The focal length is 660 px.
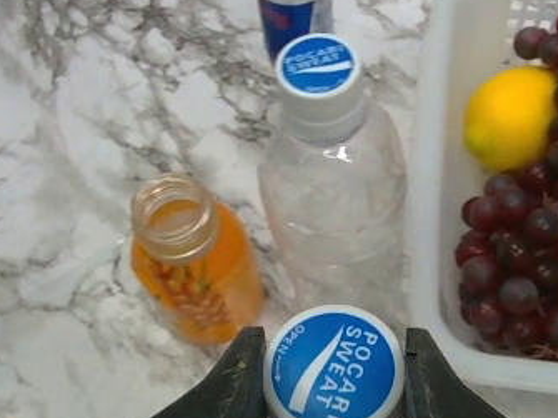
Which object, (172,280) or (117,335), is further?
(117,335)

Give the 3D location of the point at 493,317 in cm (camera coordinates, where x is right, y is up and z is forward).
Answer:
(11.1, -5.6, 32.7)

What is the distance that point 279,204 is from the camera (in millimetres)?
270

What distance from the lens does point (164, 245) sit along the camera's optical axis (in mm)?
318

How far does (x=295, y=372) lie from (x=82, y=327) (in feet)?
1.055

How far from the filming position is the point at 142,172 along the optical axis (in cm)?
47.4

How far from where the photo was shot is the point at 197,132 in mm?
488

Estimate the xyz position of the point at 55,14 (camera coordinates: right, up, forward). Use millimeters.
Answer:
(-177, 155, 565)

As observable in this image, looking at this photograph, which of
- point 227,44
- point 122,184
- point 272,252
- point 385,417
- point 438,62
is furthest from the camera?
point 227,44

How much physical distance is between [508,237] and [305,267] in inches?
4.63

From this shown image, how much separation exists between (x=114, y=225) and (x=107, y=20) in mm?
193

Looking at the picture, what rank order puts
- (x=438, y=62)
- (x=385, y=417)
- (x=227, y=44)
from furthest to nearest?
(x=227, y=44) → (x=438, y=62) → (x=385, y=417)

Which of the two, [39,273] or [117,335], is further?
[39,273]

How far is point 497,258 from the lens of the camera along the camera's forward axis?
0.338 meters

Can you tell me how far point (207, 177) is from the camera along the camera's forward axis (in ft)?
1.531

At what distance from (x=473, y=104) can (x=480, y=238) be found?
0.094 meters

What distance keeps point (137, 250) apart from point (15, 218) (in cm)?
16.0

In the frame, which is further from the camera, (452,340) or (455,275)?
(455,275)

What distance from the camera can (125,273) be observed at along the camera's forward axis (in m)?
0.433

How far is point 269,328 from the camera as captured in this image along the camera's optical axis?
0.402 metres

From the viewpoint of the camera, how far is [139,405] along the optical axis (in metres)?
0.387

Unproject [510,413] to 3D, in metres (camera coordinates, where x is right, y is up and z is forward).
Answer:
(0.133, -0.118, 0.357)

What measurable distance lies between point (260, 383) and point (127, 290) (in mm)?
316
